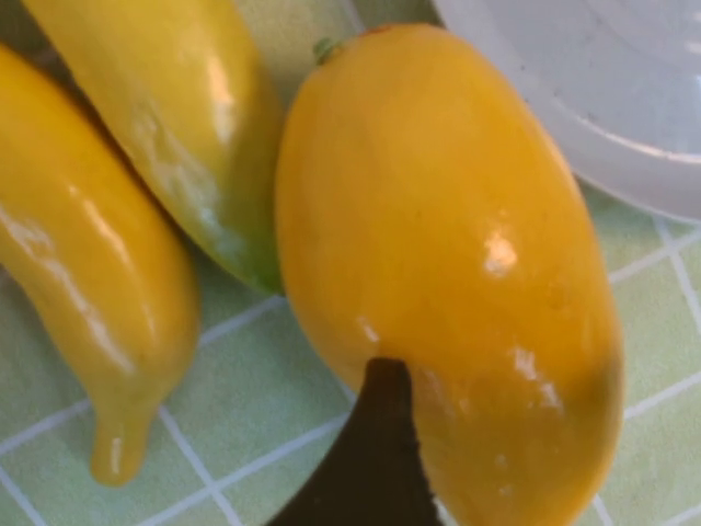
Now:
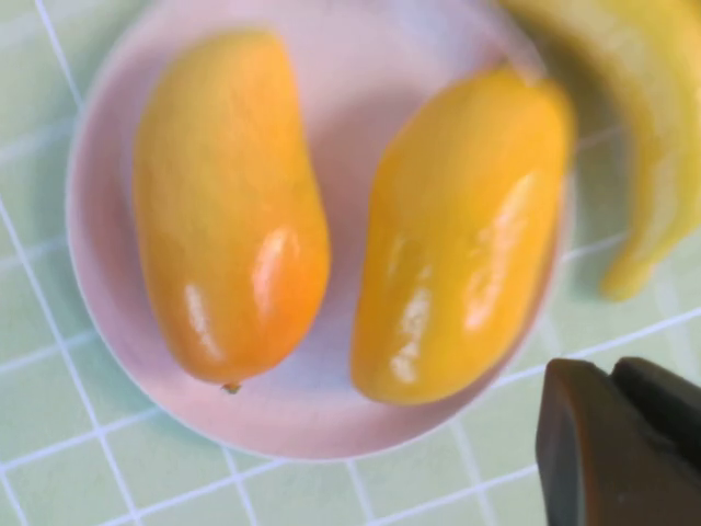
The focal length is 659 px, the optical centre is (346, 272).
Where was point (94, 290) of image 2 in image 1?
out of view
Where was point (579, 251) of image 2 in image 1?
[63, 412]
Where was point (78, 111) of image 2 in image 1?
out of view
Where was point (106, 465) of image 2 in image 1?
out of view
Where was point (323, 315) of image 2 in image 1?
out of view
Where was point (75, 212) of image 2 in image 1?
out of view
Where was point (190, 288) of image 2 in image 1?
out of view
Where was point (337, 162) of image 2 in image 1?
out of view
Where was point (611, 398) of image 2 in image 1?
on the gripper
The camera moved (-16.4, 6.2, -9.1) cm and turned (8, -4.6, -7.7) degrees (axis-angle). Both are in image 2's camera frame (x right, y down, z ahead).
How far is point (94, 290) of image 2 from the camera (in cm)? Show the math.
In image 1: out of view, so can't triangulate
Depth ≈ 26.4 cm
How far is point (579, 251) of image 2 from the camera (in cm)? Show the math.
In image 1: (63, 412)
Lens distortion: small
With the camera's turn undone = (63, 412) rotated by (-8, 4.6, 7.7) degrees = (93, 469)
Shift in x = 93 - 579 = -486 px
Pixels from centre = 93 - 346 = -253 px
Depth = (focal length · move right - pixels from centre · move ahead) / shift = (659 · (-16.4) - (-253) · (-9.1)) / (-486) = (-10807.6 - 2302.3) / (-486) = -13109.9 / (-486) = 27.0 cm
